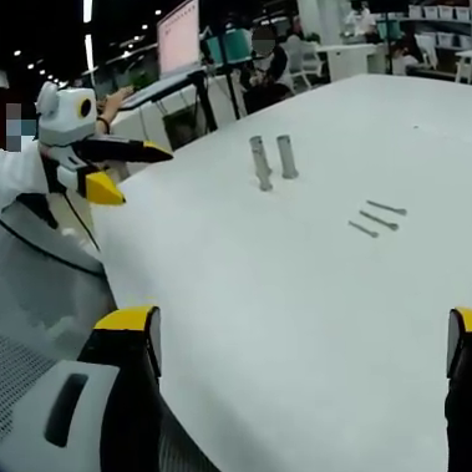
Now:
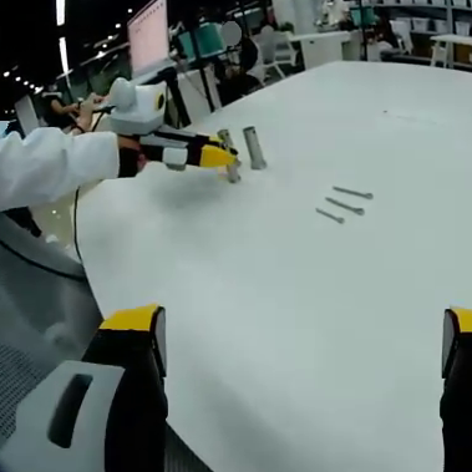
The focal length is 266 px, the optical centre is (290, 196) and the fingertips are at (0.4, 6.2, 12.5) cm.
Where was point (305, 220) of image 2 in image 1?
[336, 232]
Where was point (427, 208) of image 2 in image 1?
[457, 225]
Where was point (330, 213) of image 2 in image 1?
[364, 227]
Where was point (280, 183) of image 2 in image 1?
[312, 194]
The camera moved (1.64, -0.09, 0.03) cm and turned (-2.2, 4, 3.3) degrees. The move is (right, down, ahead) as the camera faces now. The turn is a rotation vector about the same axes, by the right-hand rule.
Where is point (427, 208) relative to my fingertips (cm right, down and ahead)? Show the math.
In image 1: (457, 225)
Lens distortion: too large to triangulate
Depth ≈ 26.7 cm
Right of the camera ≈ 15.2 cm
Down from the camera ≈ 1.4 cm
Offset = (right, down, depth) - fingertips = (15.2, 1.4, 26.7) - (0.4, 6.2, 12.5) = (14.8, -4.8, 14.2) cm
Between the fingers? no
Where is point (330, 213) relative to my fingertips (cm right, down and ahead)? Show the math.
In image 1: (364, 227)
Lens distortion: too large to triangulate
Depth ≈ 29.4 cm
Right of the camera = (x - centre x) × depth / focal length = (330 - 290) × 29.4 / 266 = 4.4 cm
Down from the camera = (y - centre y) × depth / focal length = (213 - 196) × 29.4 / 266 = 1.9 cm
Offset = (right, down, depth) - fingertips = (4.4, 1.9, 29.4) - (0.4, 6.2, 12.5) = (4.0, -4.3, 16.9) cm
Between the fingers? no
